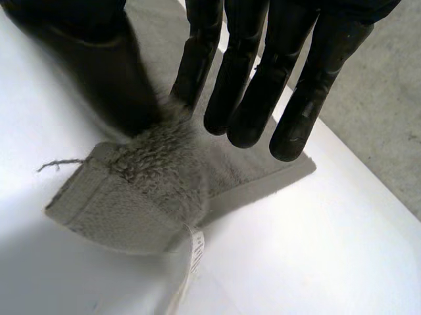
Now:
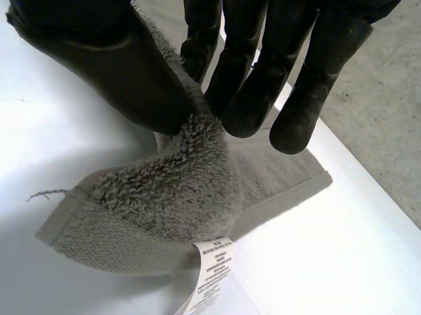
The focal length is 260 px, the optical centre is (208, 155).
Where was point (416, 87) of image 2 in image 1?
[399, 69]
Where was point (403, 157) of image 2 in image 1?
[390, 140]
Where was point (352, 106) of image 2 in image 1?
[338, 91]
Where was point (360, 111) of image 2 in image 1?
[346, 96]
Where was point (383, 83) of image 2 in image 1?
[367, 66]
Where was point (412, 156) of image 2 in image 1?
[399, 138]
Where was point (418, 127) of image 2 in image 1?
[403, 109]
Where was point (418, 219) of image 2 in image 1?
[407, 200]
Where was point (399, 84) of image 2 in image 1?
[383, 67]
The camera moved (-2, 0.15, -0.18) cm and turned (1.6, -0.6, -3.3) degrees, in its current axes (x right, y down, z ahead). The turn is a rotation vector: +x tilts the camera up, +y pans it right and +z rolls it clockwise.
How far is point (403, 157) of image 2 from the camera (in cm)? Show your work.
In image 1: (390, 140)
Lens distortion: small
With the camera's turn undone = (390, 140) rotated by (-1.6, 0.6, 3.3) degrees = (394, 158)
Disparity in x = 394 - 403 = -9 px, too small to triangulate
Depth: about 55.6 cm
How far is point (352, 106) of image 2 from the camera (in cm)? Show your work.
In image 1: (338, 91)
Lens distortion: small
With the camera's turn undone = (338, 91) rotated by (-1.6, 0.6, 3.3) degrees = (344, 106)
Disparity in x = 344 - 352 = -8 px, too small to triangulate
Depth: about 59.1 cm
